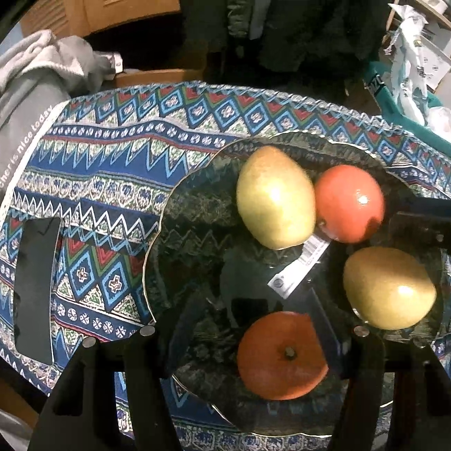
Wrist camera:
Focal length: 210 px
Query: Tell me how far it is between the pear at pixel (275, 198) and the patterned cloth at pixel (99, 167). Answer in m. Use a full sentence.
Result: The distance separating the pear at pixel (275, 198) and the patterned cloth at pixel (99, 167) is roughly 0.194 m.
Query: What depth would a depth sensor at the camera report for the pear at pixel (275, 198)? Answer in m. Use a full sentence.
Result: The distance from the camera to the pear at pixel (275, 198) comes out to 0.139 m.
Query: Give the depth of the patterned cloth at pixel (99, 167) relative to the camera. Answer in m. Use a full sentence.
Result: From where the picture was taken, the patterned cloth at pixel (99, 167) is about 0.179 m away.
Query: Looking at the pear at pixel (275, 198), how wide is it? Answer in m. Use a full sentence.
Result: The width of the pear at pixel (275, 198) is 0.059 m.
